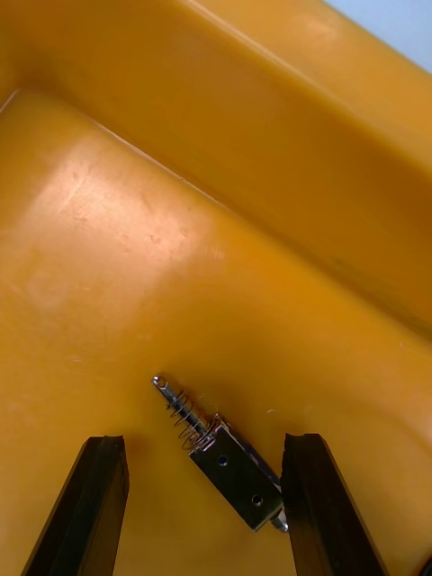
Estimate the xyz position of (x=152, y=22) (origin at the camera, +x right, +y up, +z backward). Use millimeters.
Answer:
(-10, 49, -66)

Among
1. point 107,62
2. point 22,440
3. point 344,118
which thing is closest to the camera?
point 344,118

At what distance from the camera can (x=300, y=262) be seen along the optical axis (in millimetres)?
125

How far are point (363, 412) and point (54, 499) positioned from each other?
106 mm

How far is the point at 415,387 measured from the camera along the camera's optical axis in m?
0.124

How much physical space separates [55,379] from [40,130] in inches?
3.35

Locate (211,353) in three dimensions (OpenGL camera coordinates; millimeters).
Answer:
(2, -25, -120)

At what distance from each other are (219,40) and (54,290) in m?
0.090

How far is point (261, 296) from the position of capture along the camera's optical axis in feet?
0.403

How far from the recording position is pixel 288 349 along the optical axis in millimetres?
122

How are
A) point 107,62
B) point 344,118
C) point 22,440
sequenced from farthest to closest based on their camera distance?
point 22,440 → point 107,62 → point 344,118

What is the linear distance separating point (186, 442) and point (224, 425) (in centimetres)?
1.4

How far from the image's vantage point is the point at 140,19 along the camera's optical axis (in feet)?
0.220

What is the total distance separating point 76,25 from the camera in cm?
8.1

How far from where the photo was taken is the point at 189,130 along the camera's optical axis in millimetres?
94

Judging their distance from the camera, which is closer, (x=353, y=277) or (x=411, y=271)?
(x=411, y=271)

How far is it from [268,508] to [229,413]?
0.101ft

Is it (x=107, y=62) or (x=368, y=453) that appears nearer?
(x=107, y=62)

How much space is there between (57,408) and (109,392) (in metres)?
0.017

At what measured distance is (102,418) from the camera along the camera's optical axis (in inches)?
4.54

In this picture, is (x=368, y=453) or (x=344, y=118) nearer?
(x=344, y=118)

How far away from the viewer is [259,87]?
0.215 feet

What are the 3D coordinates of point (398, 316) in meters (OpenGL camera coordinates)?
(0.067, -0.013, -0.123)
